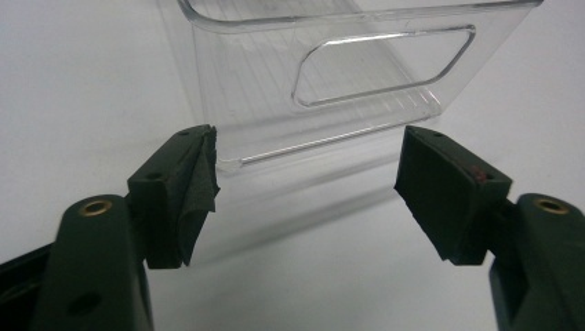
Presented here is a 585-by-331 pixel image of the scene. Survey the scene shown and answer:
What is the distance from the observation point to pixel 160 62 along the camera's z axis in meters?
0.18

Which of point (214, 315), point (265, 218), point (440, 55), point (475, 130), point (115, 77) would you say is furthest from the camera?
point (440, 55)

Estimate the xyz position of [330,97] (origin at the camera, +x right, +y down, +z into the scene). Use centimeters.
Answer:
(2.4, -4.4, 19.2)

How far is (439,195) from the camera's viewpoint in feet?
0.29

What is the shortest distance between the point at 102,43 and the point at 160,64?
0.126 feet

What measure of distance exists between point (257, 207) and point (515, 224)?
102mm

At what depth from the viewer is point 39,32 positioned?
17.8 centimetres

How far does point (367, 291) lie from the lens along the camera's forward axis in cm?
13.3

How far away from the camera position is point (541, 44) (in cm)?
27.9

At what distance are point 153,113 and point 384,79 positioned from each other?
5.98 inches

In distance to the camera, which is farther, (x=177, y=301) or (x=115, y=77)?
(x=115, y=77)

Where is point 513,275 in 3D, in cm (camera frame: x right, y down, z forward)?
(5.1, 2.5, 6.8)

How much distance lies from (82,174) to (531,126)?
28.1cm

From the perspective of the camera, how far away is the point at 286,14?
0.760ft

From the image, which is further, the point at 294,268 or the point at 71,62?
the point at 71,62

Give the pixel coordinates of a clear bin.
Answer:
(359,90)

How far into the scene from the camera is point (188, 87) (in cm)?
17.5

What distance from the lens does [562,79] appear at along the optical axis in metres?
0.25
